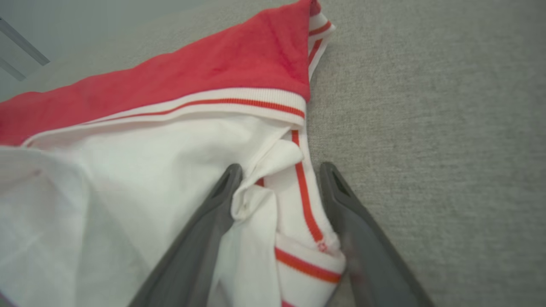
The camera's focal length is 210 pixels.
<question>Measure point (196, 194) to point (417, 179), straight line. Give it in cm.</question>
<answer>9.4 cm</answer>
<question>Let me know the depth of point (163, 33). Give it in cm.</question>
<answer>26.3 cm</answer>
<question>Let me know the depth of point (196, 194). Give it in cm.</question>
<answer>9.6 cm</answer>
